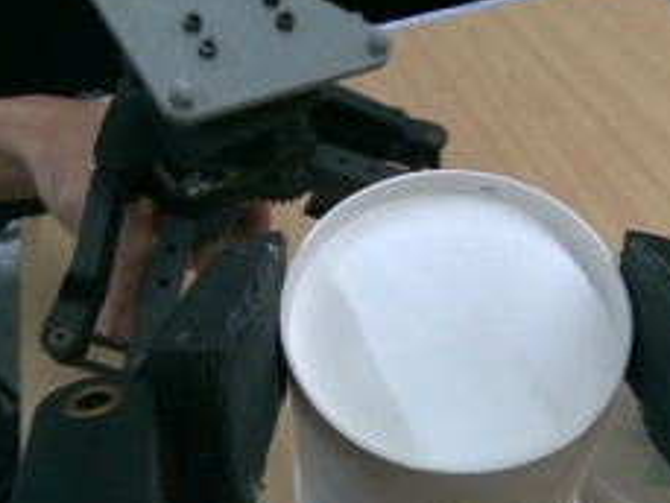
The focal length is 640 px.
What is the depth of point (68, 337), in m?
0.177
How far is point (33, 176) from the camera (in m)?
0.250
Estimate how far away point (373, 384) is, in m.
0.082
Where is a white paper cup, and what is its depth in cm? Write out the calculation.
Position in the image: (454, 302)
Endpoints: (296, 381), (618, 381)
Size in pixels = 618 - 296 = 322 px
Actual size ≈ 4.2 cm
Distance = focal length × actual size / size in pixels = 640 × 4.2 / 322 = 8.3 cm
